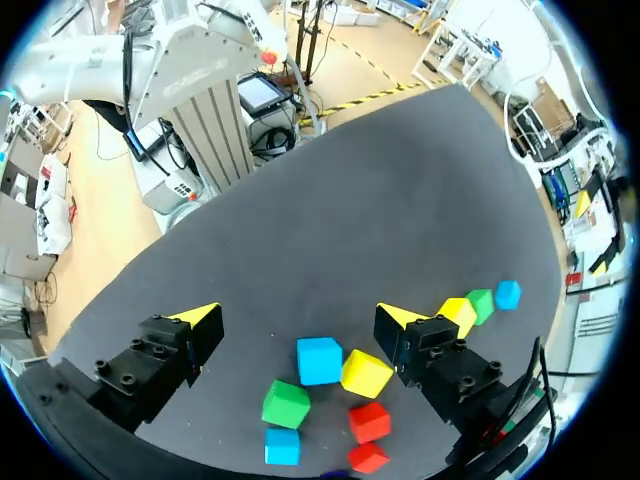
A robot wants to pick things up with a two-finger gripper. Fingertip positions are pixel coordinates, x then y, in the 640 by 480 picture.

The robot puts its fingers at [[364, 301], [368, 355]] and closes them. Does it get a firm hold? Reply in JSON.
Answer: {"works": false, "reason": "misses"}

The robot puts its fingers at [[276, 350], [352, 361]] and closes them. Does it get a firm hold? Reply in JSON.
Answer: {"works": false, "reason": "blocked"}

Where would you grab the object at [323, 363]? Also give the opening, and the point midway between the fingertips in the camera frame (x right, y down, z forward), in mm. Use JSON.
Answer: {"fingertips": [[287, 353], [342, 343]], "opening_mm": 46, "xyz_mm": [7, 94, 154]}

